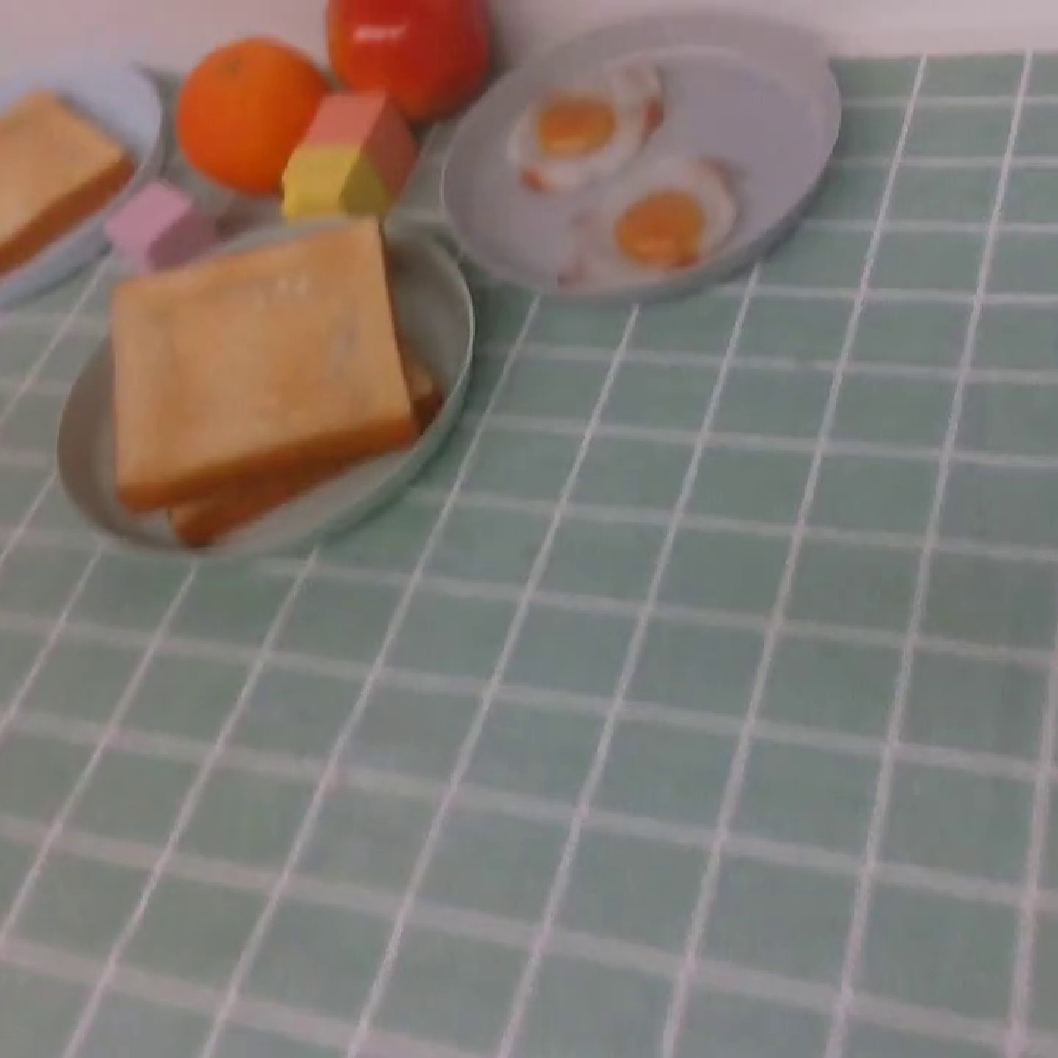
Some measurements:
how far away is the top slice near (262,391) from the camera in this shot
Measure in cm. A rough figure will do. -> 53
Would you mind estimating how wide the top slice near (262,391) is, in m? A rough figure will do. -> 0.12
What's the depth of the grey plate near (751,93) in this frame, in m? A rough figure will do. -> 0.63
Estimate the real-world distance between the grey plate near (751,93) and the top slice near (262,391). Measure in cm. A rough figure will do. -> 27
